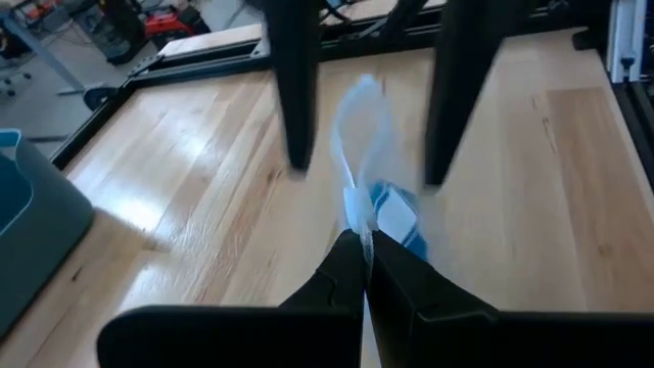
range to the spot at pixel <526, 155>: 28.6 centimeters
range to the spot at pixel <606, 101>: 29.6 centimeters
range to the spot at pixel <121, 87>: 62.5 centimeters
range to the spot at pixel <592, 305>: 20.4 centimeters
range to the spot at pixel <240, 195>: 36.3 centimeters
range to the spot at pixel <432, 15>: 44.6 centimeters
